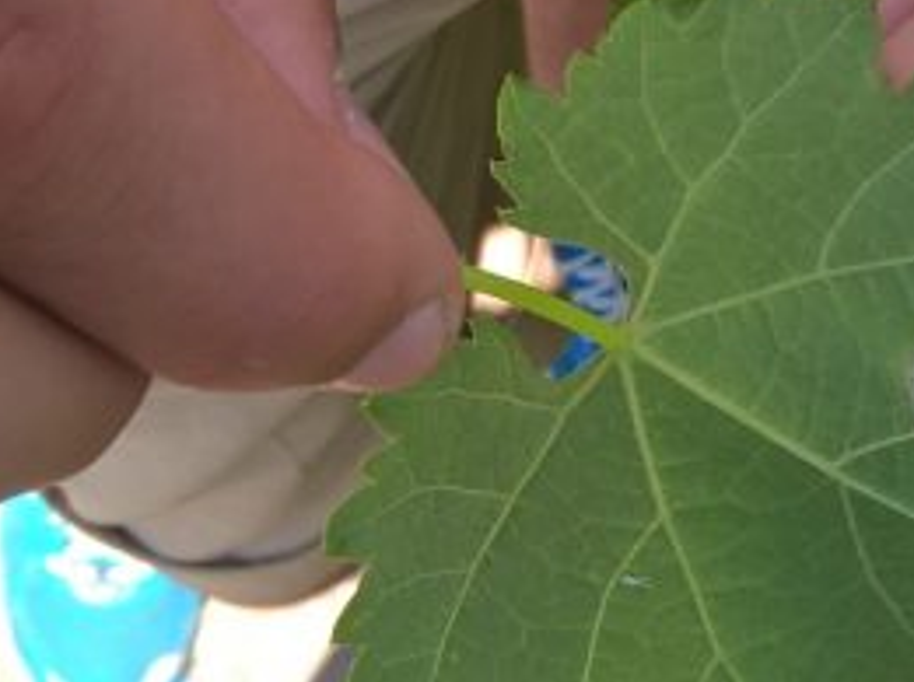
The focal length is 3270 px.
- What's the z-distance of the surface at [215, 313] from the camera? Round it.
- ~0.28m.
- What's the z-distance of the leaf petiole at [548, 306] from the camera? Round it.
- ~0.32m.
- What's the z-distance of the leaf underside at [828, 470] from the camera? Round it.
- ~0.33m.
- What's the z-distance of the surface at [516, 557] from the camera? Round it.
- ~0.32m.
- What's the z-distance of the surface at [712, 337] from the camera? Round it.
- ~0.33m.
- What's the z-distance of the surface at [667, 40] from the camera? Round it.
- ~0.33m.
